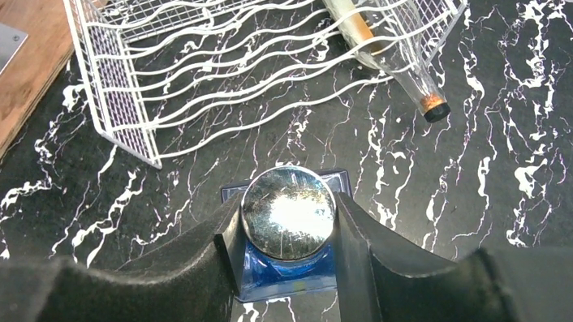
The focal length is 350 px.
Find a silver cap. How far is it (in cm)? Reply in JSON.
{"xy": [287, 203], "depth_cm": 12.9}
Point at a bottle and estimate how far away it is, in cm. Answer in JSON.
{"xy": [393, 57], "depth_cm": 44.5}
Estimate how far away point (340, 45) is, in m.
0.495
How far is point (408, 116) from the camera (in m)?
0.465
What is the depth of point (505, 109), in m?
0.468
